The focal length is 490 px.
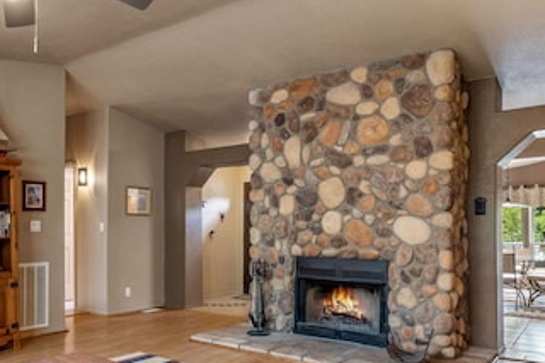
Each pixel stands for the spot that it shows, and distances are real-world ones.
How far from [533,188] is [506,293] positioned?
207cm

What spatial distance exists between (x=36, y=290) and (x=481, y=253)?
430 cm

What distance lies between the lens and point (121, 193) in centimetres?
615

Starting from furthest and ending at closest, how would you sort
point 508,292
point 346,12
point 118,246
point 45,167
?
point 508,292, point 118,246, point 45,167, point 346,12

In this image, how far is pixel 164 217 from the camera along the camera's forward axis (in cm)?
678

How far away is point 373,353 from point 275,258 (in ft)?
4.53

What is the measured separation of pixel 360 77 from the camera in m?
4.84

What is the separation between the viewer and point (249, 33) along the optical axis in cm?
446

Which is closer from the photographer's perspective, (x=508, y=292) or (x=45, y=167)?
(x=45, y=167)

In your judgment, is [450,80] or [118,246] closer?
[450,80]

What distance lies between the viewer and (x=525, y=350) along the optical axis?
4.97m

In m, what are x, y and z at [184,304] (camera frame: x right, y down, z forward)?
(-1.21, 1.69, 6.50)

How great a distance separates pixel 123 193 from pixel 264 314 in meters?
2.49

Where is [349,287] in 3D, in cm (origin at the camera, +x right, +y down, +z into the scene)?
(72, 104, 485)

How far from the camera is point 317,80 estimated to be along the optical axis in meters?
5.08

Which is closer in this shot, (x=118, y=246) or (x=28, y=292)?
(x=28, y=292)

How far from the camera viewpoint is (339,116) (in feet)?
16.2

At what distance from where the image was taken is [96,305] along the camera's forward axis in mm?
5931

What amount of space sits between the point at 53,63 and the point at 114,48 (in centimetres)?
79

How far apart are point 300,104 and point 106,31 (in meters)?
2.01

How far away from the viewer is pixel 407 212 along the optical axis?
456cm

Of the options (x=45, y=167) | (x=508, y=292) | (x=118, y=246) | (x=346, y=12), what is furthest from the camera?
(x=508, y=292)

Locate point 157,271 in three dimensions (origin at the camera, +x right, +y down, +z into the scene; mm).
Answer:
(-1618, 1267, 6606)
